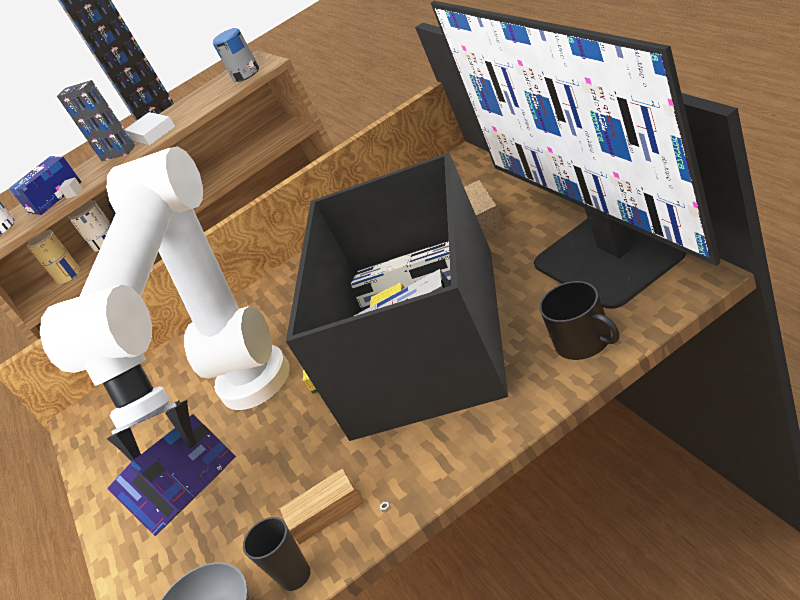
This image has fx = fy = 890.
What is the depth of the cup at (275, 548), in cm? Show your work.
Real span ≈ 10.5 cm
Endpoints: (253, 526), (307, 580)
Span in pixels = sqrt((307 - 253)^2 + (580 - 526)^2) = 76 px
Depth = focal length * real span / span in pixels = 890 * 10.5 / 76 = 123.0 cm
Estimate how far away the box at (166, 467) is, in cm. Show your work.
Real span ≈ 9.4 cm
Endpoints: (148, 449), (195, 496)
Span in pixels = sqrt((195 - 148)^2 + (496 - 449)^2) = 66 px
Depth = focal length * real span / span in pixels = 890 * 9.4 / 66 = 126.8 cm
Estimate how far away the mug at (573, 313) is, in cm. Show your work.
Real span ≈ 11.8 cm
Endpoints: (559, 285), (594, 354)
Span in pixels = sqrt((594 - 559)^2 + (354 - 285)^2) = 77 px
Depth = focal length * real span / span in pixels = 890 * 11.8 / 77 = 136.4 cm
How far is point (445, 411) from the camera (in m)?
1.34
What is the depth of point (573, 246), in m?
1.52
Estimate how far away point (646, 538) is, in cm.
182.9
